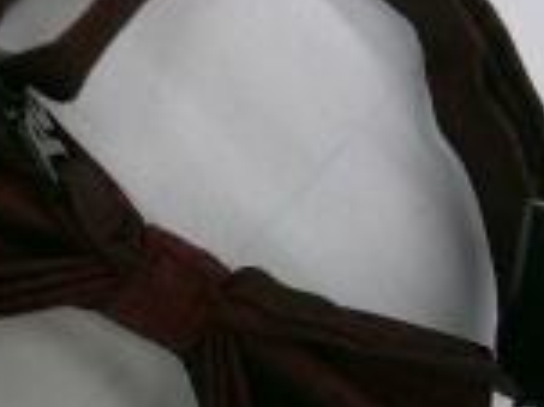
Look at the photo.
* **the spot at pixel 145,66 range from camera:** 148 mm.
* **est. distance the spot at pixel 250,27 to the spot at pixel 192,361:** 68 mm.
* **camera depth of the spot at pixel 214,214:** 144 mm.
* **closest between the spot at pixel 250,27 and the spot at pixel 120,405:** The spot at pixel 120,405.
